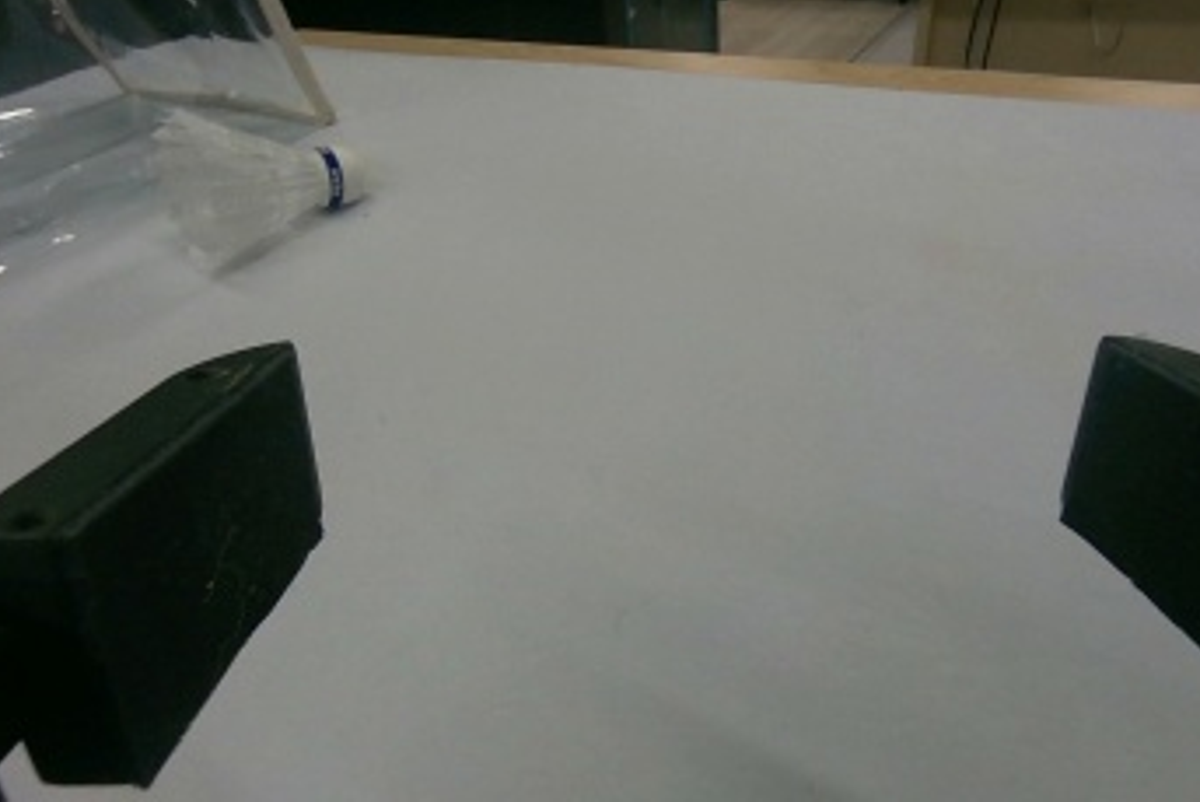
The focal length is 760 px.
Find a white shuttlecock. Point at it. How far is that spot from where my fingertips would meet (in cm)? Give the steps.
Where the fingertips would meet: at (695, 425), depth ~ 11.2 cm
White shuttlecock: at (246, 183), depth ~ 31.6 cm
Ahead = object depth - fingertip depth = 31.6 - 11.2 = 20.4 cm
Right of the fingertips ~ -17.1 cm
Down from the fingertips ~ -8.9 cm
Total distance = sqrt(ahead**2 + right**2 + down**2) = sqrt(20.4**2 + (-17.1)**2 + (-8.9)**2) = 28.1 cm
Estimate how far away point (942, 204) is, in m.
0.294
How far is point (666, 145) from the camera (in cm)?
36.8
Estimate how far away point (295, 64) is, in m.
0.417
